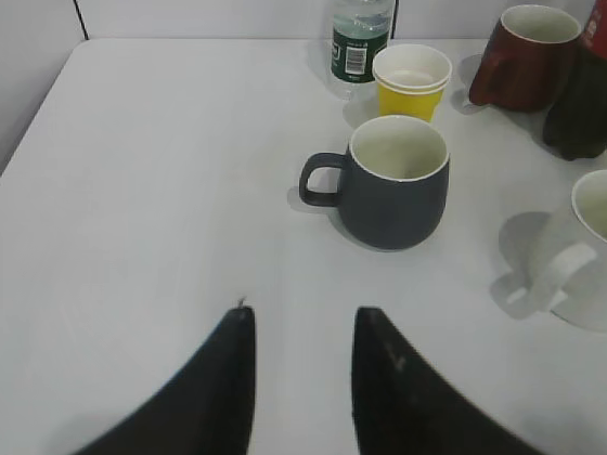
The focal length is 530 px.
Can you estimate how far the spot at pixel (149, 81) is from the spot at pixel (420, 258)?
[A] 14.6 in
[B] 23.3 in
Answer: A
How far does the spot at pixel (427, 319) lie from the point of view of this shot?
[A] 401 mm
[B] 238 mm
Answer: A
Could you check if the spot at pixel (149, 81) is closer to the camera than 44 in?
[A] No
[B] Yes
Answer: B
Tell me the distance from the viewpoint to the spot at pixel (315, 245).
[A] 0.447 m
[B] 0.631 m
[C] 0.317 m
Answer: A
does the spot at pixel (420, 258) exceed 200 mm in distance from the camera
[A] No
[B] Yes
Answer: B
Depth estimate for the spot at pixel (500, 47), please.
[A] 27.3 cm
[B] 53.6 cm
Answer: B
